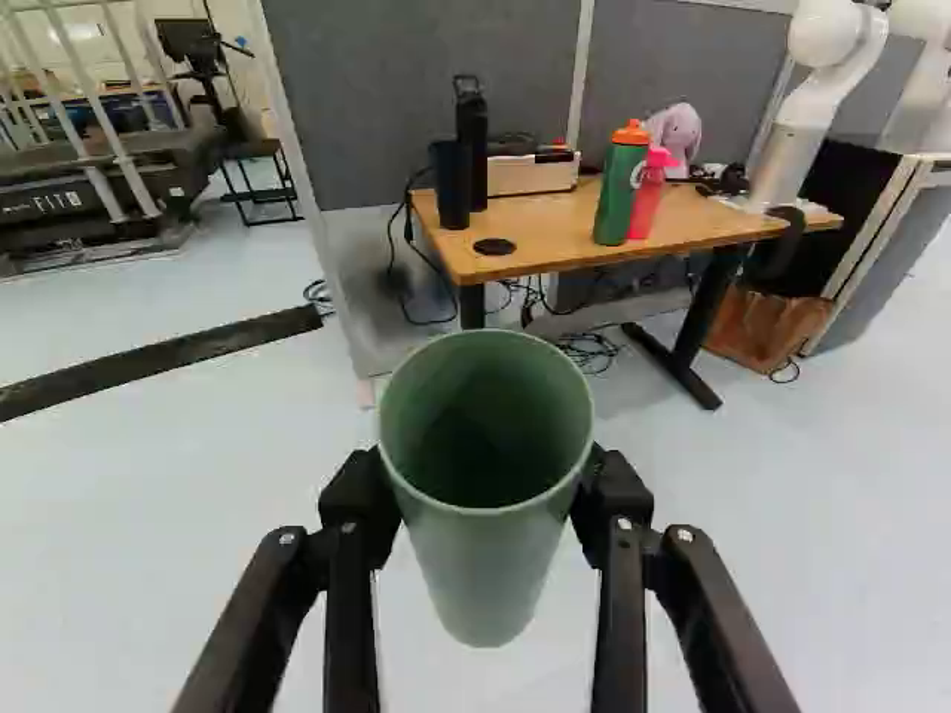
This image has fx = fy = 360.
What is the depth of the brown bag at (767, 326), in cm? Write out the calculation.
Real span ≈ 32.5 cm
Opposite edges: (749, 369), (781, 296)
Span in the image = √((781 − 749)² + (369 − 296)²) = 80 px
Depth = focal length × real span ÷ span in the image = 360 × 32.5 ÷ 80 = 146.2 cm
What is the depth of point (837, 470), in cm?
116.1
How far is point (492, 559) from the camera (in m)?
0.118
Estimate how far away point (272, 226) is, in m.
2.905
